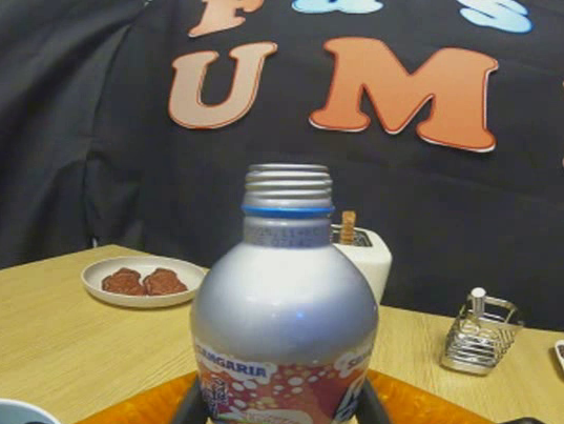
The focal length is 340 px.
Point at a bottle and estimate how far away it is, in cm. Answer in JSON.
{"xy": [285, 339], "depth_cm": 9.5}
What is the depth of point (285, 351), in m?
0.095
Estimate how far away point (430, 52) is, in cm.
52.2
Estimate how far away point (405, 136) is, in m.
0.600
